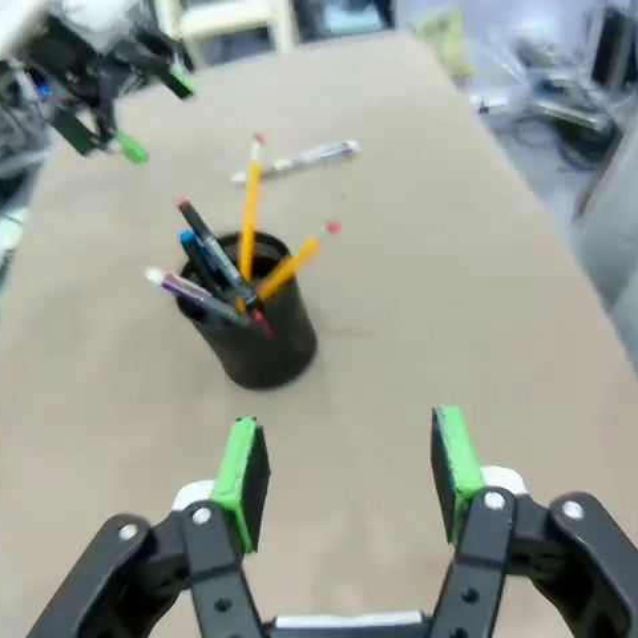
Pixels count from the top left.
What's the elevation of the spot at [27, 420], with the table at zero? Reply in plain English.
Its height is 0.000 meters.

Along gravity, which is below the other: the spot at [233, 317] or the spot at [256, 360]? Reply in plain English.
It's the spot at [256, 360].

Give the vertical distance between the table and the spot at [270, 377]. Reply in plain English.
It's 0.015 meters up.

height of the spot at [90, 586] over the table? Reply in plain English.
It's 0.248 meters up.

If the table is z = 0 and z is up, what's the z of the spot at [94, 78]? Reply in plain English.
It's 0.177 meters up.

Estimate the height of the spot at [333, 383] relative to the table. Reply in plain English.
It's 0.000 meters up.

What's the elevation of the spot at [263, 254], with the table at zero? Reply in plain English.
Its height is 0.080 meters.

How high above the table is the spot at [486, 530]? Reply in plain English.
It's 0.233 meters up.

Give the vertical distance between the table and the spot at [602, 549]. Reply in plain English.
It's 0.237 meters up.

